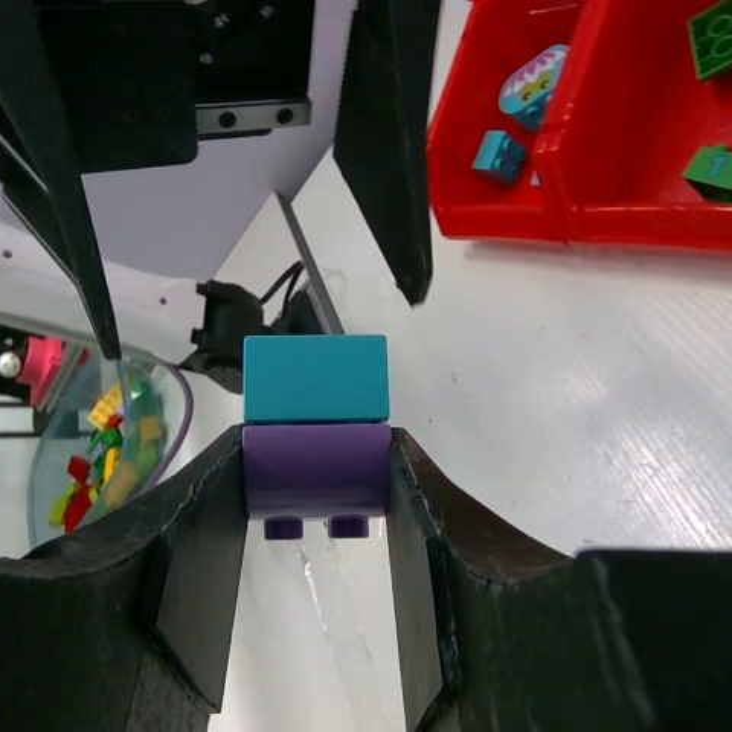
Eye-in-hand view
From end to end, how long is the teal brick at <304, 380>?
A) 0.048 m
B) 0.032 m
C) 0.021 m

B) 0.032 m

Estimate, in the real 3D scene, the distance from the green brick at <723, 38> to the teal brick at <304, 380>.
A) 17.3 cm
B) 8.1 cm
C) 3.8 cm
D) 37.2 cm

D) 37.2 cm

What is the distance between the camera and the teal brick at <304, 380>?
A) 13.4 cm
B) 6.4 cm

A) 13.4 cm

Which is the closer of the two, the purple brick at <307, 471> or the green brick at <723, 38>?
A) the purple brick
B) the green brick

A) the purple brick

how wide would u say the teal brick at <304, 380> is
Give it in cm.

1.9 cm

